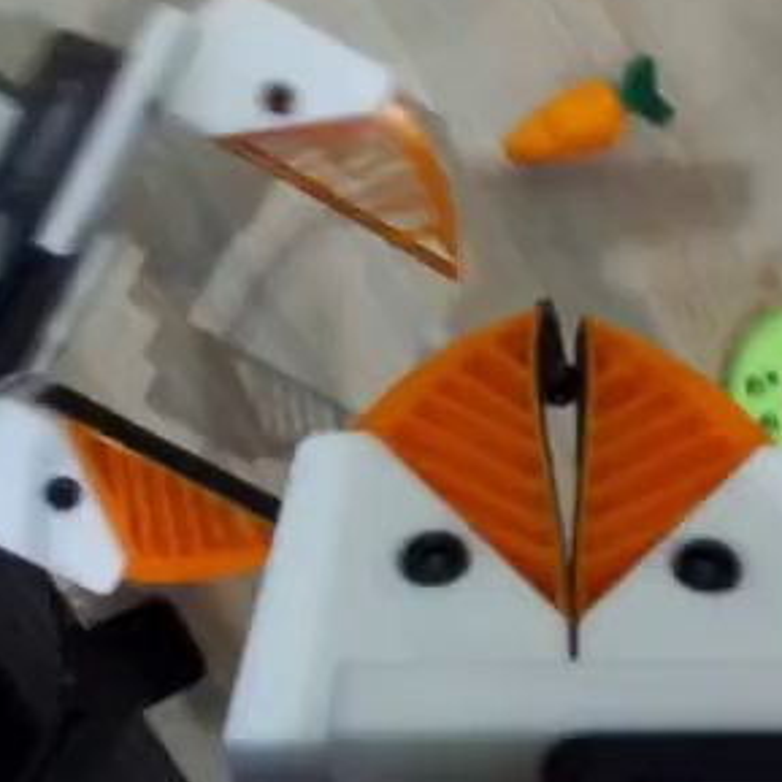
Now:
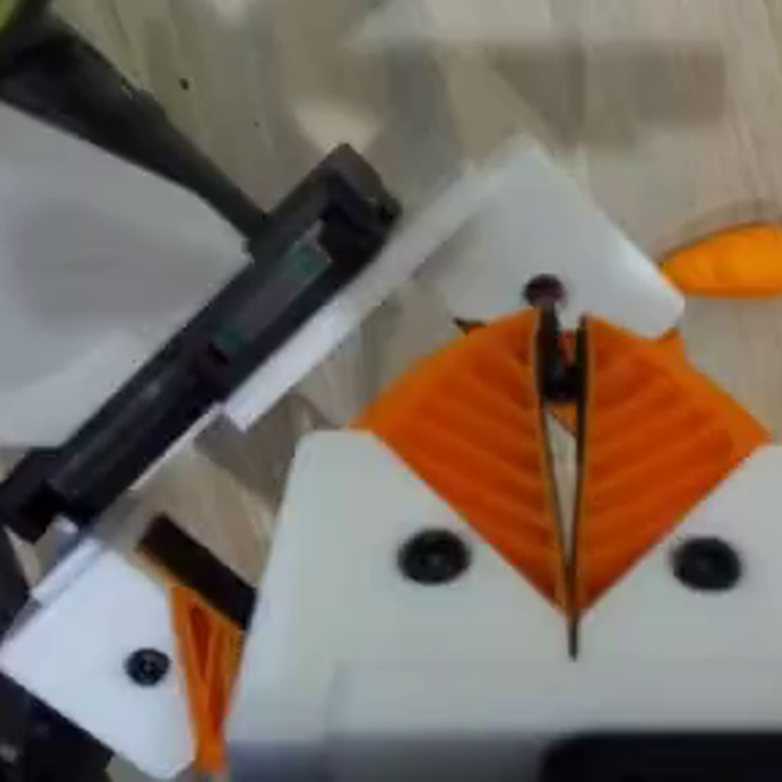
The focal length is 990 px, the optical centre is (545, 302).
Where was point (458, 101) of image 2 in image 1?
hidden
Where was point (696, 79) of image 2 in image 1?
out of view
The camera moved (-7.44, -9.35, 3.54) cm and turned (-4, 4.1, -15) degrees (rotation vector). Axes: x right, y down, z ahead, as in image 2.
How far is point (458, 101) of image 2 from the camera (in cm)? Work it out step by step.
Match in image 1: hidden, so can't triangulate
Depth ≈ 38.6 cm
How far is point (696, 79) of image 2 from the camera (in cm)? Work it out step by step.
Match in image 1: out of view, so can't triangulate
Depth ≈ 39.3 cm
